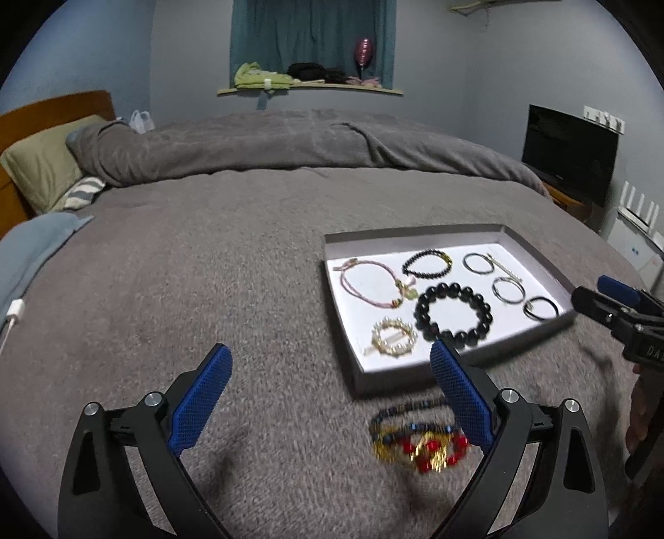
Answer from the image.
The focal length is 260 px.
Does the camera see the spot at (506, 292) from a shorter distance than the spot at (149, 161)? Yes
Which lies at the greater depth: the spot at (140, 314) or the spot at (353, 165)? The spot at (353, 165)
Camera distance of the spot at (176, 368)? Approximately 7.1 inches
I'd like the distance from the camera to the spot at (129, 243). Approximately 13.6 inches
